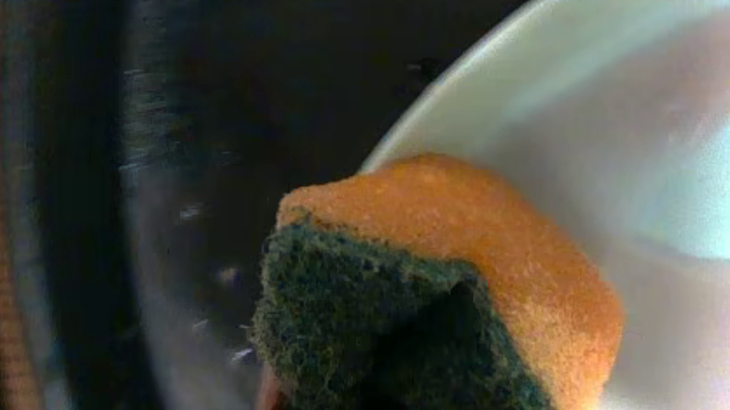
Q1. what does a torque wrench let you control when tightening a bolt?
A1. the tightening torque

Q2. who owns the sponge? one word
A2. Unknown

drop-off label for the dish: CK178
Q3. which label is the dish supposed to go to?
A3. CK178

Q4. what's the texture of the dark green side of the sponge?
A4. rough and fibrous

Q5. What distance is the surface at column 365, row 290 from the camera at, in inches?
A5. The surface at column 365, row 290 sits about 3.2 in away.

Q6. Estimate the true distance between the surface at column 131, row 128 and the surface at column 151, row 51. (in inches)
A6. It's about 0.6 in.

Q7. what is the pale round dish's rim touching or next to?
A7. the sponge

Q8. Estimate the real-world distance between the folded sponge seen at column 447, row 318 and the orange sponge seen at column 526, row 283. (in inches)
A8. About 0.5 in.

